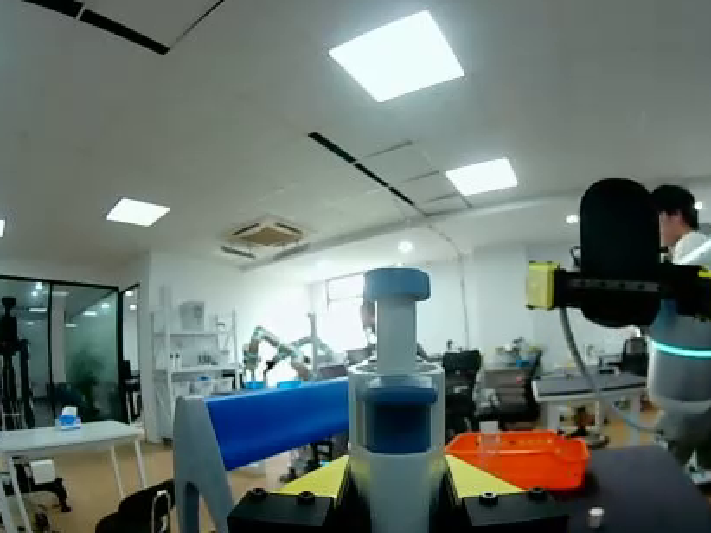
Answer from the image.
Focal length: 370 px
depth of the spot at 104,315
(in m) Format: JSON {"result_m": 4.86}
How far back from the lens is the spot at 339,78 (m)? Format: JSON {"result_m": 2.07}
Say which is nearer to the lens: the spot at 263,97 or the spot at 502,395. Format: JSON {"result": "spot at 263,97"}
